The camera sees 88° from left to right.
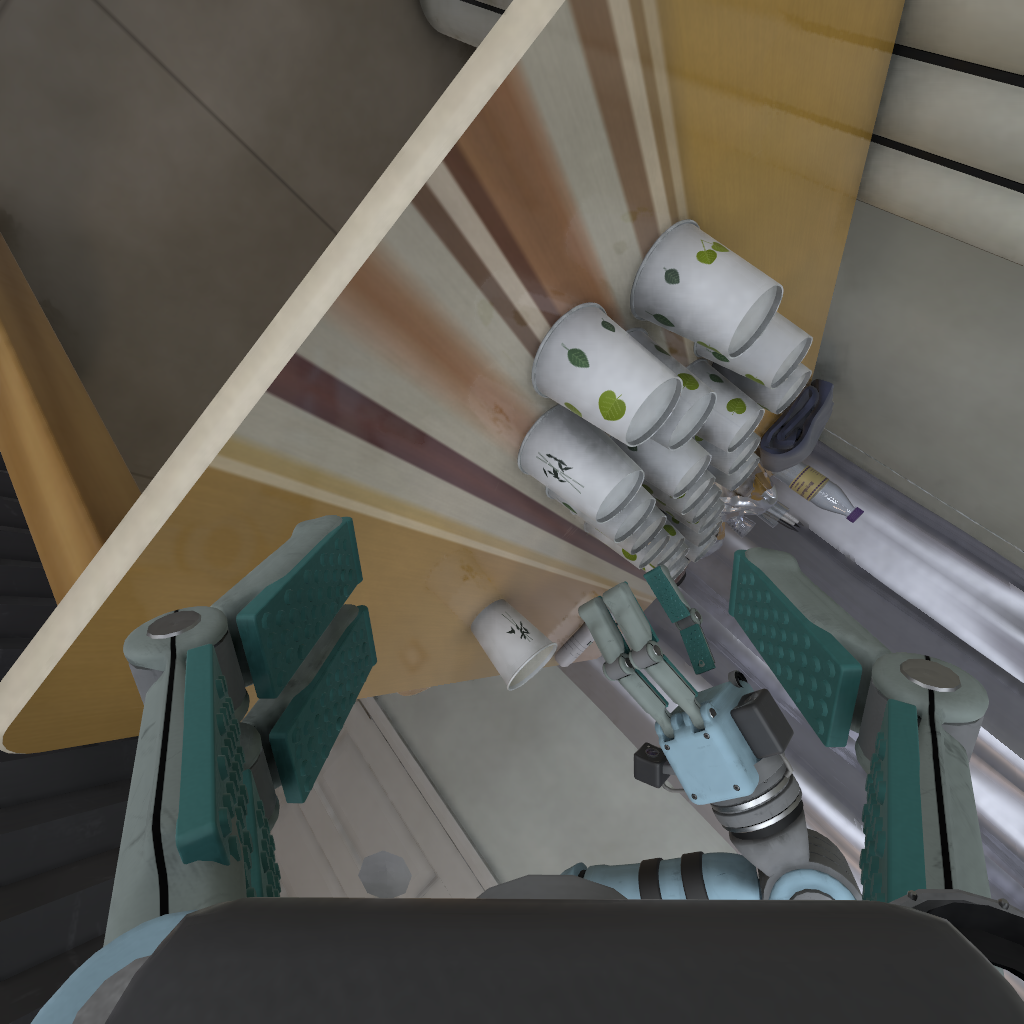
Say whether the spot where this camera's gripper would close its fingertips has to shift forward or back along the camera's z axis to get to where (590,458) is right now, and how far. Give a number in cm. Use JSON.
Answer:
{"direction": "forward", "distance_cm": 25.3}

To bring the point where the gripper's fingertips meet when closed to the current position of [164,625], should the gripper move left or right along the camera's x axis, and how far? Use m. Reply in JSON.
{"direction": "left", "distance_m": 0.065}

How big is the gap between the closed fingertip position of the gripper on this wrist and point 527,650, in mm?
435

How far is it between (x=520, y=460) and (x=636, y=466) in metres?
0.091

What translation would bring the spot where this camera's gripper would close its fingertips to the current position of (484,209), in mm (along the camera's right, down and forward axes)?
(-21, -166, 117)

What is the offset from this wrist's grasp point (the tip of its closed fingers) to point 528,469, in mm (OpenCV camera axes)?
(5, -57, 289)

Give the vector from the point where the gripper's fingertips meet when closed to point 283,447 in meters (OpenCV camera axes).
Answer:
(-0.122, -0.055, 0.130)

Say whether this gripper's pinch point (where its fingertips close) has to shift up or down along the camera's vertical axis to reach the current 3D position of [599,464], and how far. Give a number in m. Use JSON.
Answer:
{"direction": "up", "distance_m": 0.058}

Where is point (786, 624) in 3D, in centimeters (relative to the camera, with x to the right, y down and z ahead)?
(5.6, 2.3, 10.7)

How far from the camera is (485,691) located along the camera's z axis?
1693 mm

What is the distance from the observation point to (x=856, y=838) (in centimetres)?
107.9

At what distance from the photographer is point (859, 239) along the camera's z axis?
0.663 m

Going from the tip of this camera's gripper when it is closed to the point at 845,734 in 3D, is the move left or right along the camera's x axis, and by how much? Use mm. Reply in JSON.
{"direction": "right", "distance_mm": 51}

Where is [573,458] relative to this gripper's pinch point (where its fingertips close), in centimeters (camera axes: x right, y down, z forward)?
(3.7, -6.3, 25.6)

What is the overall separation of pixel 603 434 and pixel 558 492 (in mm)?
56

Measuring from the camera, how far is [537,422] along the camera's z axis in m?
0.398

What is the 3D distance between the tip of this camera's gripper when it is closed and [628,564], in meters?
0.790

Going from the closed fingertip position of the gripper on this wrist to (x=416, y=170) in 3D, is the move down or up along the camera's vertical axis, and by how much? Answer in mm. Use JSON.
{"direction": "up", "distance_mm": 167}

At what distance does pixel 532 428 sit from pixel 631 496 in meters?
0.097

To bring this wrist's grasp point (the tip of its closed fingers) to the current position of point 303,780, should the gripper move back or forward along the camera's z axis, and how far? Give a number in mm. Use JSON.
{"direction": "back", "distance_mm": 25}
